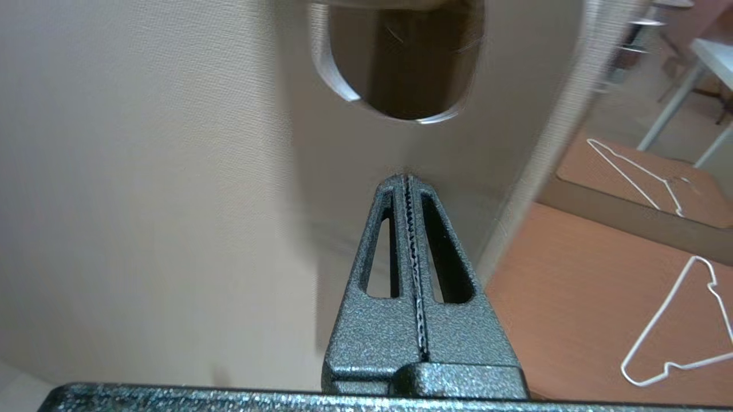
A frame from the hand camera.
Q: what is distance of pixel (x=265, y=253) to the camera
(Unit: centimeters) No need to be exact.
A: 26 centimeters from the camera.
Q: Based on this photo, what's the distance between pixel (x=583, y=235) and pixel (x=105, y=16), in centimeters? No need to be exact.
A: 83 centimeters or so.
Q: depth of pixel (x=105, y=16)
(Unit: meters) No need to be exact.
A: Roughly 0.18 meters from the viewpoint.
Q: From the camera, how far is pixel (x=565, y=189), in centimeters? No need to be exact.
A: Around 79 centimeters.
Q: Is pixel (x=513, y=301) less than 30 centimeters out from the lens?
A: no
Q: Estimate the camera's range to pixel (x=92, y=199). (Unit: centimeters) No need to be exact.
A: 31 centimeters or so.
